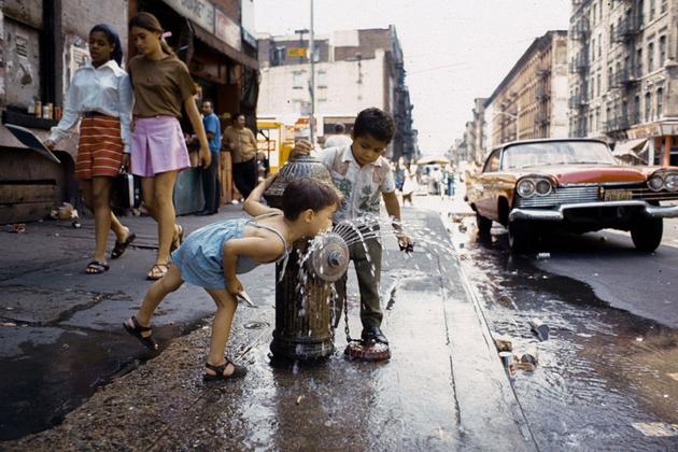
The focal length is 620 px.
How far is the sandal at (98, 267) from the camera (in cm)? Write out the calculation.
Opposite edges: (85, 267), (109, 267)
Physical size ≈ 18.3 cm
Apparent size = 109 − 85 = 24 px
Distance = focal length × physical size ÷ apparent size = 620 × 18.3 ÷ 24 = 472.8 cm
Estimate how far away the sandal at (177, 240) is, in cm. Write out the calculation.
Opposite edges: (179, 224), (173, 251)
Physical size ≈ 23.8 cm
Apparent size = √((179 − 173)² + (251 − 224)²) = 28 px
Distance = focal length × physical size ÷ apparent size = 620 × 23.8 ÷ 28 = 527.0 cm
